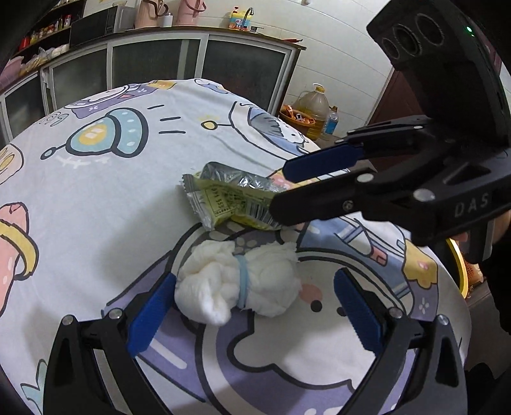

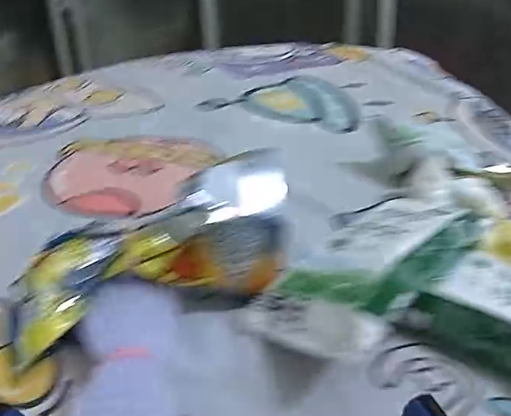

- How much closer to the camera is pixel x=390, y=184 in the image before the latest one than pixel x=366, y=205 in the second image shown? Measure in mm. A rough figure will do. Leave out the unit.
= 297
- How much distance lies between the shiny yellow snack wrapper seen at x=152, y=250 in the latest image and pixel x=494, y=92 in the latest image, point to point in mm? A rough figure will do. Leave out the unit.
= 1369
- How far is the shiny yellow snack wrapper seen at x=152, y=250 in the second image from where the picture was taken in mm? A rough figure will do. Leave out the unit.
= 239
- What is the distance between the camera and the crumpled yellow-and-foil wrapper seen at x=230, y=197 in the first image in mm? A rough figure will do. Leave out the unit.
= 135
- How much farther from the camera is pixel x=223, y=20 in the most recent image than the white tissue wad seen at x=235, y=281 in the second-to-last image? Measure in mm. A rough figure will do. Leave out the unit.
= 1368
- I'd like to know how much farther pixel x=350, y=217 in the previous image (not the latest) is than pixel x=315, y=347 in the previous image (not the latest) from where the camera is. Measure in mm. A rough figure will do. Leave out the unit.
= 89
